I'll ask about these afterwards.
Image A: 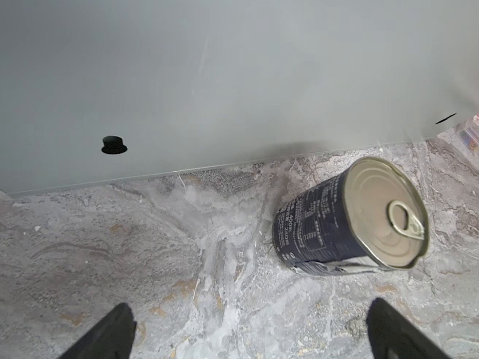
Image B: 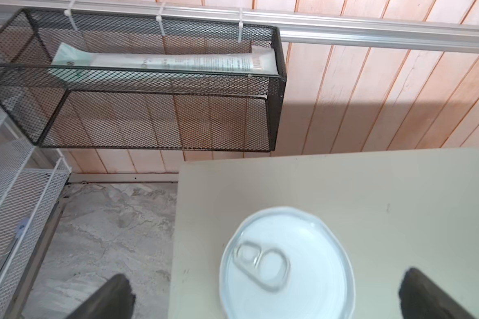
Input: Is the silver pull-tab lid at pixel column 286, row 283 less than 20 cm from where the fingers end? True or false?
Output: True
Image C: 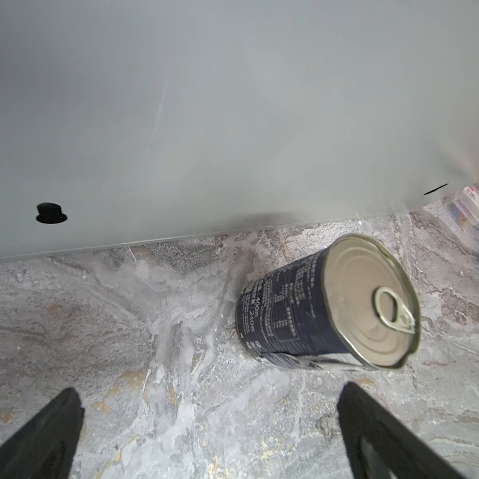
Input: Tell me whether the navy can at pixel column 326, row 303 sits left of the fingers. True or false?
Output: False
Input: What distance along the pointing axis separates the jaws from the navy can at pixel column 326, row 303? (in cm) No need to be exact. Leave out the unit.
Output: 5
